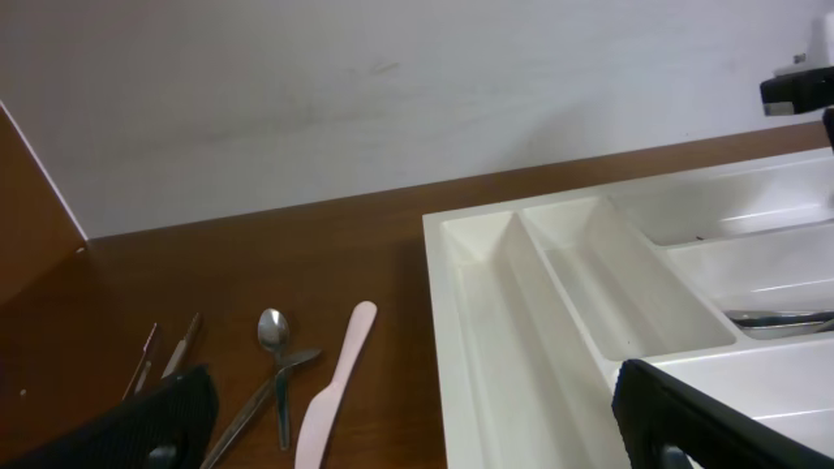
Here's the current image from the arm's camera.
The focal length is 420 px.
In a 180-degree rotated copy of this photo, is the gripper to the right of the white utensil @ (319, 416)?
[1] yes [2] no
2
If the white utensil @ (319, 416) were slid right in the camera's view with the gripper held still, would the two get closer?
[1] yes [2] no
1
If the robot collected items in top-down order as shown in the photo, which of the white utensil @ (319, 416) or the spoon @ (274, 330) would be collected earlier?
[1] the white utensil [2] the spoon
2
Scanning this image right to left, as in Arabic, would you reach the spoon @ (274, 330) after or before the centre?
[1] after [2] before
1
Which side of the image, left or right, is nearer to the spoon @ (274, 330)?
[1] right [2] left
2
